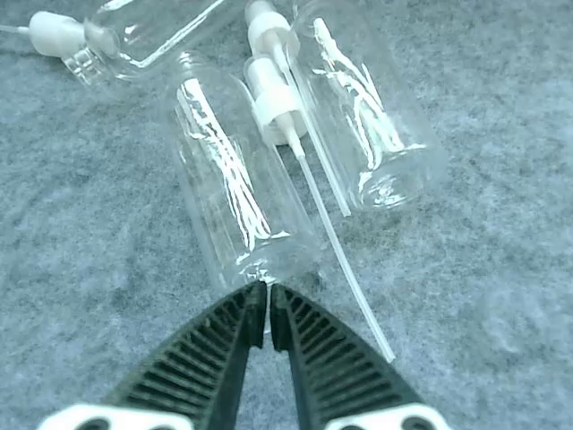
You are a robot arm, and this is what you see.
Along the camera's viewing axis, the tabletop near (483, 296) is 152 mm out.
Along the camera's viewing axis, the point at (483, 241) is 161 mm out.
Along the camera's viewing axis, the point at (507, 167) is 173 mm out.
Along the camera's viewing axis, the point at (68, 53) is 220 mm out.
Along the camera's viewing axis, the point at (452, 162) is 177 mm out.
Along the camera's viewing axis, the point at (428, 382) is 142 mm out.
